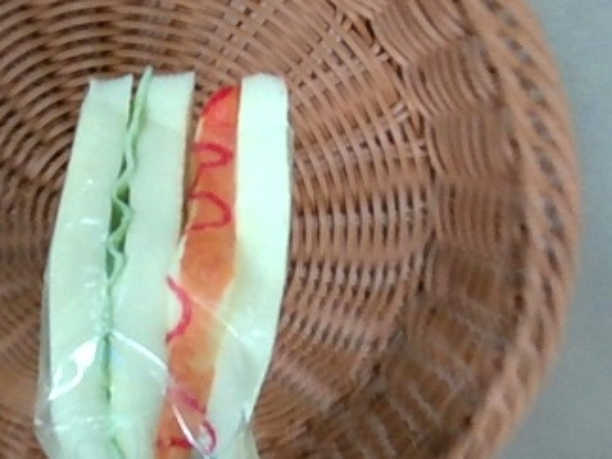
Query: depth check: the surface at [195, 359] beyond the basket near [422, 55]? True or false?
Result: False.
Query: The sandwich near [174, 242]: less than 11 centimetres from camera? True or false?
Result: False.
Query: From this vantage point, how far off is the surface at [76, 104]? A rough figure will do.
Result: 25 centimetres.
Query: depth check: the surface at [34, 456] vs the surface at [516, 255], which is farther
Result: The surface at [34, 456].
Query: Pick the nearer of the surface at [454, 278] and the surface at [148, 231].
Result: The surface at [148, 231].
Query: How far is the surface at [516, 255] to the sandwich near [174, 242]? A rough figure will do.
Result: 12 centimetres.
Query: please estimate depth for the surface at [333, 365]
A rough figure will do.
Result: 29 centimetres.
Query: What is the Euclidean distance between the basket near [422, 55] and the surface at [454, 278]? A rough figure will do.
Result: 8 centimetres.
